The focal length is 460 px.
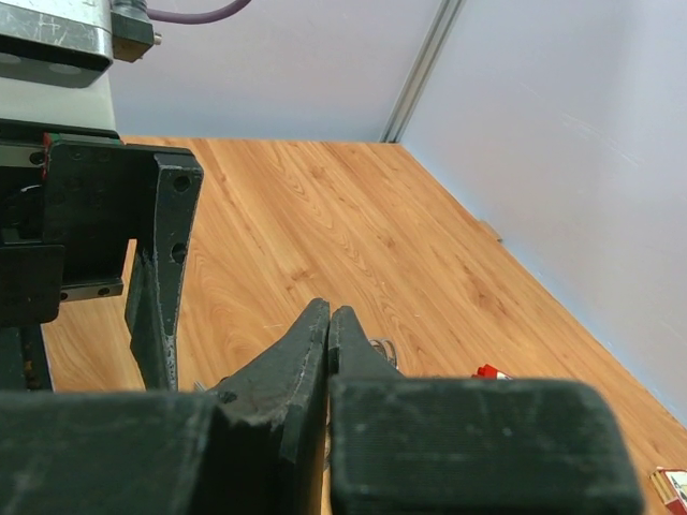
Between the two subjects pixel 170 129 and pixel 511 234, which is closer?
pixel 170 129

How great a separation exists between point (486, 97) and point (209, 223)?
557mm

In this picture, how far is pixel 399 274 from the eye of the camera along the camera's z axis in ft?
2.18

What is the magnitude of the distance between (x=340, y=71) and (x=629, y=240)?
0.57m

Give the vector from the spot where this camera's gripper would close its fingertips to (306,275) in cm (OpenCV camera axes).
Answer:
(-4.3, 0.5, 44.4)

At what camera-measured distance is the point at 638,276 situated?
0.67 metres

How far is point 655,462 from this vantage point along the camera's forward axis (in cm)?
55.8

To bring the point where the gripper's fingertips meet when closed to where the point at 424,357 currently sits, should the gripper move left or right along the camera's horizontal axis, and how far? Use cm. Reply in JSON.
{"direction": "right", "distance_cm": 10.2}

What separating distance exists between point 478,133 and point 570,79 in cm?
18.7

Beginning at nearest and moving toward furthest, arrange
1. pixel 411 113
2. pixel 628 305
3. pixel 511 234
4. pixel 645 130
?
1. pixel 645 130
2. pixel 628 305
3. pixel 511 234
4. pixel 411 113

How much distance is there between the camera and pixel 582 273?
732mm

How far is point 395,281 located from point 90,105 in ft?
1.64

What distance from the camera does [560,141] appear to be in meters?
0.74

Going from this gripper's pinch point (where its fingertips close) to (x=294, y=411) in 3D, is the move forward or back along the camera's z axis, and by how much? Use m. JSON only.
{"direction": "back", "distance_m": 0.109}

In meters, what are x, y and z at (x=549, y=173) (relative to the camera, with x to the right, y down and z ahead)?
(0.343, -0.141, 0.761)

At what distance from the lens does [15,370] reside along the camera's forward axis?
383 millimetres

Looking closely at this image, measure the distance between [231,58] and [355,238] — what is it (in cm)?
36.0

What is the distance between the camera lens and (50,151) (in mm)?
178

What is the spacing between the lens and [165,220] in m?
0.20

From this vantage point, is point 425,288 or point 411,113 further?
point 411,113

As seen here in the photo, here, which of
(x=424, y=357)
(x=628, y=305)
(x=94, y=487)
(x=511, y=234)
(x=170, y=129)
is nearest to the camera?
(x=94, y=487)

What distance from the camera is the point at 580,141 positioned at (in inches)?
28.07

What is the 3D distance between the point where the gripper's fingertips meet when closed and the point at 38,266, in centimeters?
14.2

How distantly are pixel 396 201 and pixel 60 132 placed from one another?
0.67 m

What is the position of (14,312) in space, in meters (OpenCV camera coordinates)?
(-0.151, 0.025, 0.211)

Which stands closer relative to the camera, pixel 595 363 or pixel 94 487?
pixel 94 487

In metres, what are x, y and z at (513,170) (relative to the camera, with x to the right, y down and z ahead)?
(0.302, -0.155, 0.811)
